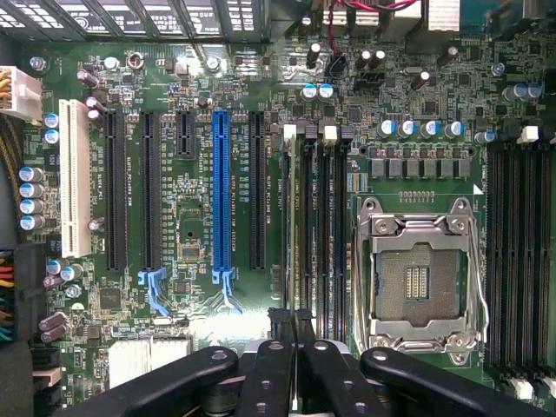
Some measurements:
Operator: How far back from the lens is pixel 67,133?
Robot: 18.6 centimetres
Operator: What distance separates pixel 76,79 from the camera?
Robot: 19.8 centimetres
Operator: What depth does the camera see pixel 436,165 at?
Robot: 20.4 centimetres
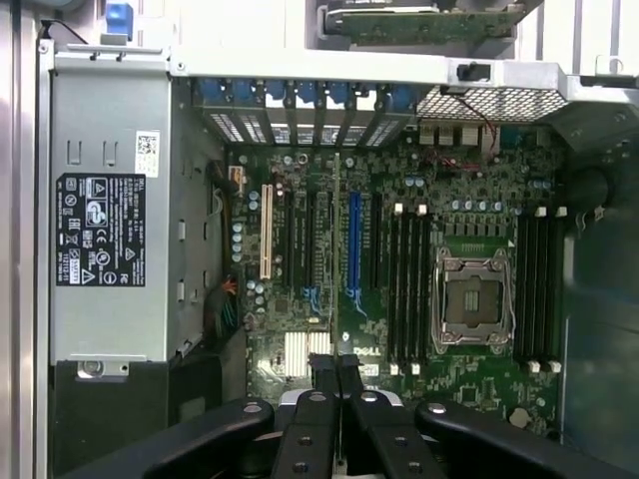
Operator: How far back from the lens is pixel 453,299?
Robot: 37.5 centimetres
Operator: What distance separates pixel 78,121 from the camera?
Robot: 21.9 centimetres
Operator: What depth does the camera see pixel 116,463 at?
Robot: 7.5 centimetres
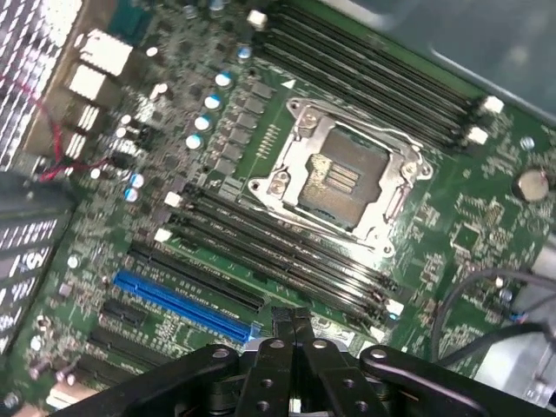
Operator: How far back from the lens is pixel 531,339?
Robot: 23.7 centimetres
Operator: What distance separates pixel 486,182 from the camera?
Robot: 22.4 centimetres
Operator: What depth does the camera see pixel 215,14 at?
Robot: 21.0 centimetres
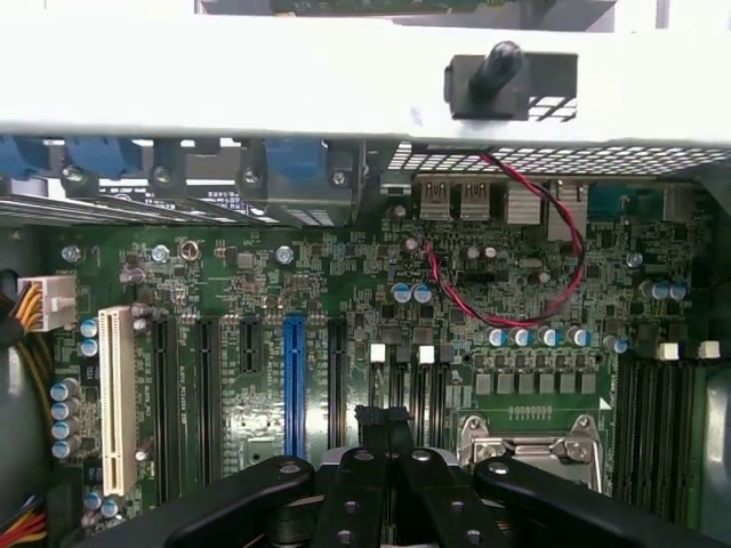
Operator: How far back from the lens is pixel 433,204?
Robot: 20.1 centimetres
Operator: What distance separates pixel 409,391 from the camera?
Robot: 22.1 centimetres
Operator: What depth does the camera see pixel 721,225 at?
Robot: 22.1 centimetres
